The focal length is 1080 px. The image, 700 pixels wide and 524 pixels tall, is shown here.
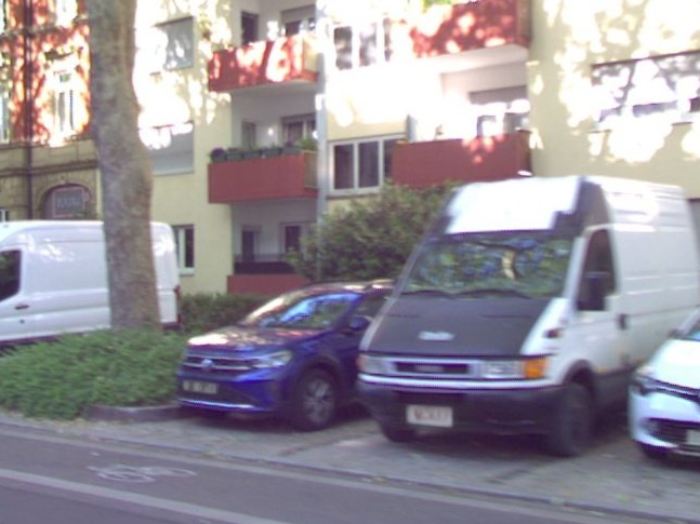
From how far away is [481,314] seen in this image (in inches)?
377

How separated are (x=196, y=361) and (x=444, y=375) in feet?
10.4

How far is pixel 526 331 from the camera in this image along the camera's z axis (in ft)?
30.5

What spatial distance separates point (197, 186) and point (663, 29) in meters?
12.5

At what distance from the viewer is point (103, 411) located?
39.0 feet

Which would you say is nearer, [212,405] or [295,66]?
[212,405]

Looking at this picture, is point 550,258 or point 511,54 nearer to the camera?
point 550,258

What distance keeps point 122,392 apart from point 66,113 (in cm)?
2131

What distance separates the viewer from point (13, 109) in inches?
1287

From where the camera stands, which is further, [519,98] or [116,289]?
[519,98]

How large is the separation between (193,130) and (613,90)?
1153 centimetres

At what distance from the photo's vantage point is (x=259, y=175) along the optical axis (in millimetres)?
26028

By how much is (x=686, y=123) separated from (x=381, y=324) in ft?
41.7

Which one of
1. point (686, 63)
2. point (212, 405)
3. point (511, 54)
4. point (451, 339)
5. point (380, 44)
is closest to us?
point (451, 339)

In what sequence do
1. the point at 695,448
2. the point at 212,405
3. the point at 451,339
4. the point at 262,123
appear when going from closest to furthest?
the point at 695,448 < the point at 451,339 < the point at 212,405 < the point at 262,123

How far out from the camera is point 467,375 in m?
9.20

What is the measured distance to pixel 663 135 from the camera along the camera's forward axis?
828 inches

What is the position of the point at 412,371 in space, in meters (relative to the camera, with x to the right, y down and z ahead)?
(0.54, 0.93, 9.53)

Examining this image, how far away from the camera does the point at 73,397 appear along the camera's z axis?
39.8 feet

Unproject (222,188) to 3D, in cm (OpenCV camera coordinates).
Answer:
(-323, -178, 2678)

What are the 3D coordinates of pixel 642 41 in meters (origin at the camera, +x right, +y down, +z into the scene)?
(5.57, -4.13, 21.30)

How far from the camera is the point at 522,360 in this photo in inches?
361

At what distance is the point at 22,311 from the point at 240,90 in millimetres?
12479
